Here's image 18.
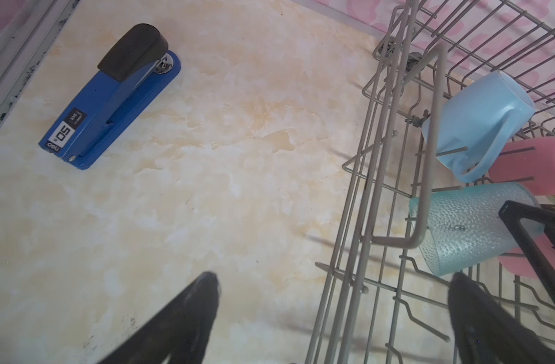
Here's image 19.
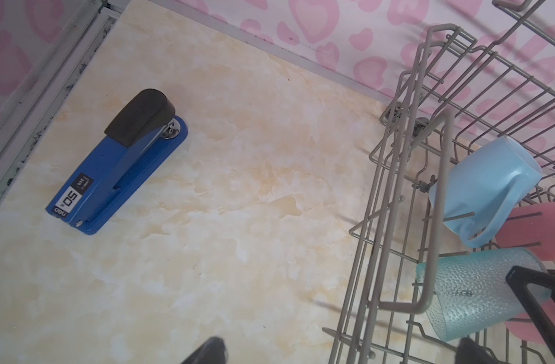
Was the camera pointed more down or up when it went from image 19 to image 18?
Down.

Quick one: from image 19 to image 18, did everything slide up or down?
Up.

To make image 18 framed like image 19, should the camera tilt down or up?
Up.

